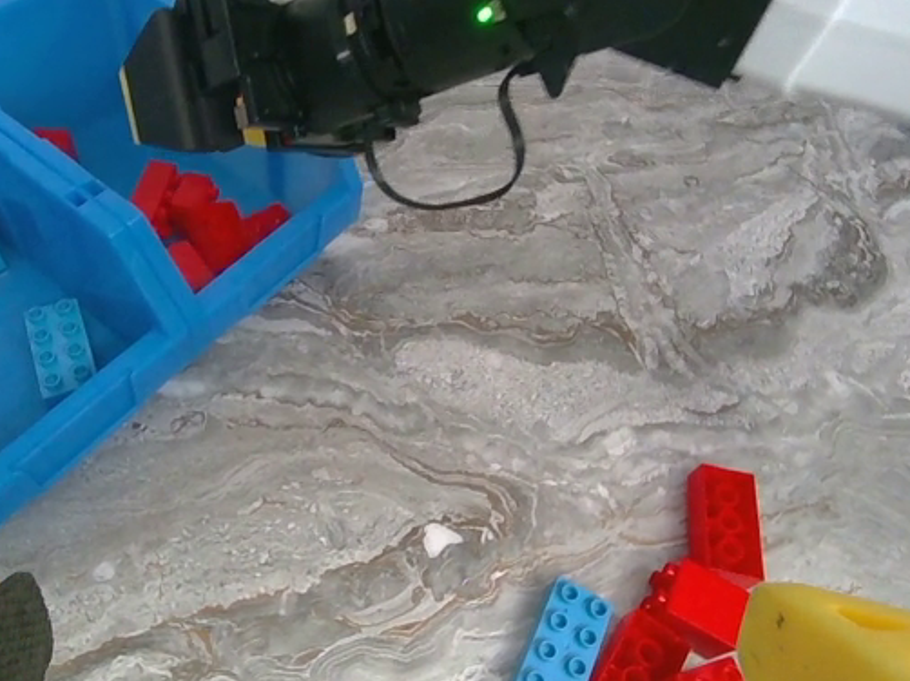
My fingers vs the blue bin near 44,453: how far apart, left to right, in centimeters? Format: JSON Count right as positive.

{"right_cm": -17}

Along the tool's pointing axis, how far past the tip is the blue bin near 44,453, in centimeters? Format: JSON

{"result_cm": 22}

